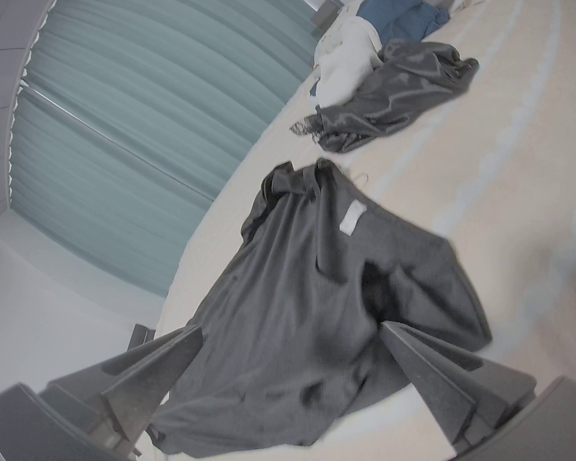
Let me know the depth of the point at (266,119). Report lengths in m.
1.351 m
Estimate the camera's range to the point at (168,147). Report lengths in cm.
131.8 cm
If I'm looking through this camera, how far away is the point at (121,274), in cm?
192.3 cm
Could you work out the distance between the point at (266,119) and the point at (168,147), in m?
0.804 m
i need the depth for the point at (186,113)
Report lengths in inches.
47.6 in
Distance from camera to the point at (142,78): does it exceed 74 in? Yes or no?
no
